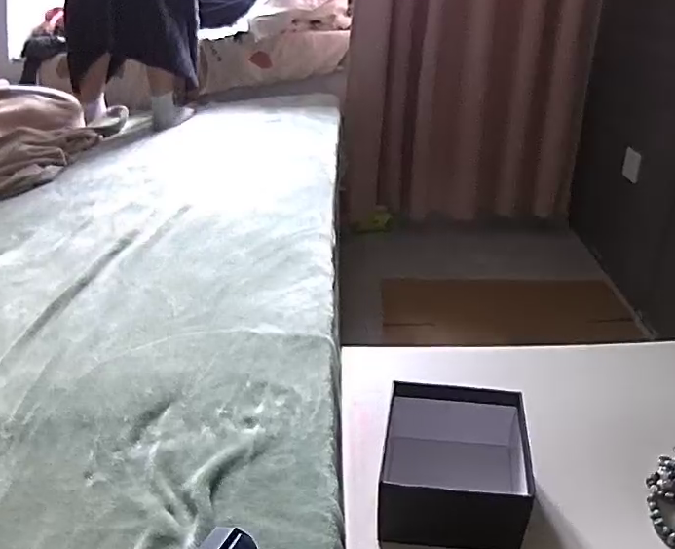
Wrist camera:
How far is pixel (x=22, y=260) from where the picture was taken? (Unit: mm) Use a full sentence.
Along the camera's viewing axis, pixel (x=22, y=260) is 864 millimetres out.
Which has the larger distance to the camera, pixel (x=671, y=280) or the black box? Use a full sentence.
Ranking pixel (x=671, y=280) and the black box by depth, the farther comes out as pixel (x=671, y=280).
